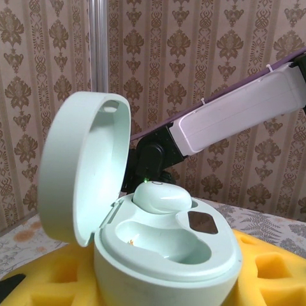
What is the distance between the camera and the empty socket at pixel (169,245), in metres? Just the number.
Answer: 0.069
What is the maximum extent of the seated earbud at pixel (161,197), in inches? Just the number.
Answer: 0.8
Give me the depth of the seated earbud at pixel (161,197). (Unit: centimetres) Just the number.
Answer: 8.2
